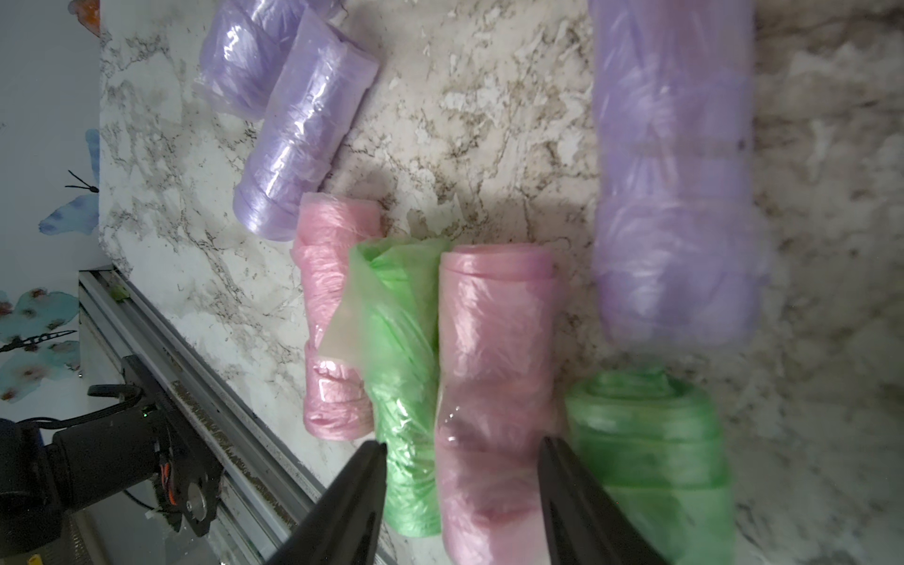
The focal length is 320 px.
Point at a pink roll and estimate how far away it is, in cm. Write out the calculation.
Position in the image: (337, 222)
Edges: (328, 439), (338, 198)
Span in pixels = √((338 - 328)² + (439 - 198)²) = 241 px
Physical span ≈ 9.9 cm
Distance = focal length × physical span / span in pixels = 320 × 9.9 / 241 = 13.1 cm
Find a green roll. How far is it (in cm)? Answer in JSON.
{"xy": [645, 420], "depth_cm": 8.3}
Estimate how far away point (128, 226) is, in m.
0.344
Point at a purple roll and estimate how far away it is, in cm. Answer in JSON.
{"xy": [679, 252], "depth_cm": 7.1}
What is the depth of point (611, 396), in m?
0.090
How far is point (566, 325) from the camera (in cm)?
11.8
